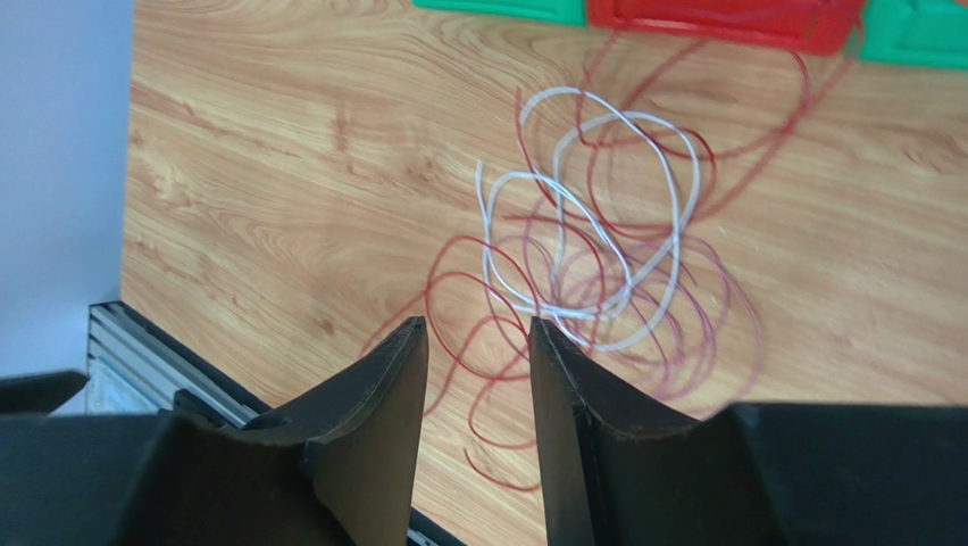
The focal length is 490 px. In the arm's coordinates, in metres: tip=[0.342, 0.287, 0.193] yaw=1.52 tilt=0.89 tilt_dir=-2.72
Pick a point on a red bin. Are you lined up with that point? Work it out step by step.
Red bin: pixel (801, 25)
Going straight down, the gripper lands at: (617, 269)
Gap right in the image ~ 0.087 m
Gap up in the image ~ 0.118 m
Image right, in the arm's axes = (cos(yaw), sin(yaw)) = (cos(1.52), sin(1.52)) = (0.051, 0.999)
Image up, in the arm's axes = (-sin(yaw), cos(yaw)) = (-0.999, 0.051)
Move = gap right * image right + gap up * image up = 0.087 * (0.051, 0.999) + 0.118 * (-0.999, 0.051) = (-0.113, 0.093) m
Target = tip + move = (0.342, 0.287) + (-0.113, 0.093) = (0.229, 0.380) m
Length of the move = sqrt((-0.113)**2 + 0.093**2) = 0.146 m
Lined up (within 0.02 m)? 0.146 >= 0.02, so no
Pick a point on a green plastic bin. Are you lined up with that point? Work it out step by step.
Green plastic bin: pixel (916, 27)
Going straight down, the gripper lands at: (617, 269)
Gap right in the image ~ 0.125 m
Gap up in the image ~ 0.108 m
Image right, in the arm's axes = (cos(yaw), sin(yaw)) = (cos(1.52), sin(1.52)) = (0.051, 0.999)
Image up, in the arm's axes = (-sin(yaw), cos(yaw)) = (-0.999, 0.051)
Move = gap right * image right + gap up * image up = 0.125 * (0.051, 0.999) + 0.108 * (-0.999, 0.051) = (-0.102, 0.130) m
Target = tip + move = (0.342, 0.287) + (-0.102, 0.130) = (0.240, 0.417) m
Length of the move = sqrt((-0.102)**2 + 0.130**2) = 0.165 m
Lined up (within 0.02 m)? 0.165 >= 0.02, so no
